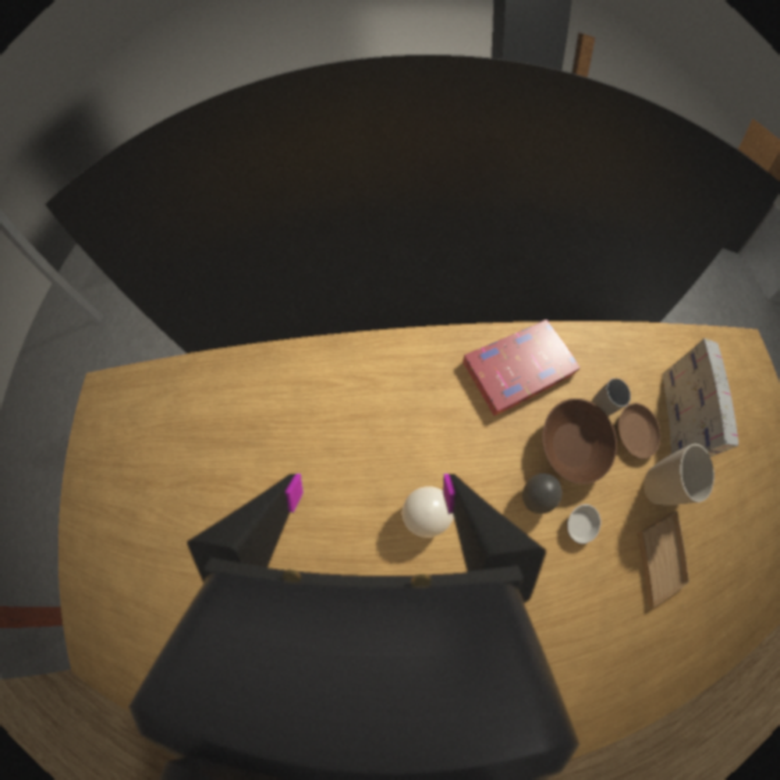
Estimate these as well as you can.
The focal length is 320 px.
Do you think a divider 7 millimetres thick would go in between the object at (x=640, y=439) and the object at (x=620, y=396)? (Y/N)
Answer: Y.
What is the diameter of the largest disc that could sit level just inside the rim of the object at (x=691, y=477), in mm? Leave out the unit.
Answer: 82
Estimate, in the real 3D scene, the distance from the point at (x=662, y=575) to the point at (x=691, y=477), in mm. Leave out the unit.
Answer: 170
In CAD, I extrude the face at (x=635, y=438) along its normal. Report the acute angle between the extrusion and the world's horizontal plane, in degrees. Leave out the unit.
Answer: 90
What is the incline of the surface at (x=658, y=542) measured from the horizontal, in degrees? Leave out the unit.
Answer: 0
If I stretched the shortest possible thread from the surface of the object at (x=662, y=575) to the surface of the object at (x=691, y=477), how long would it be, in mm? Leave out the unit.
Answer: 23
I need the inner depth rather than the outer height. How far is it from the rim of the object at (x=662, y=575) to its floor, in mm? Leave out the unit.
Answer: 14
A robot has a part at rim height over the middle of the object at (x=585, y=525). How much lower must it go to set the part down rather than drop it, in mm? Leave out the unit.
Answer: 13
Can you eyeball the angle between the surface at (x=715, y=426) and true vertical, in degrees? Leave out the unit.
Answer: 1
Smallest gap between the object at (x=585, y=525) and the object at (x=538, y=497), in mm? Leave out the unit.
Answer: 32
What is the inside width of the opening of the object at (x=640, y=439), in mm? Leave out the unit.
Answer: 93
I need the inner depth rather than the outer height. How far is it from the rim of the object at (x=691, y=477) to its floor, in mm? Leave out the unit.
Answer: 98
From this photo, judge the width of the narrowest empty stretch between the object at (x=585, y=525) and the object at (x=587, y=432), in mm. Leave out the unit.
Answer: 33
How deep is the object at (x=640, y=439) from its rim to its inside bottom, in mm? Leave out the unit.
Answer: 13
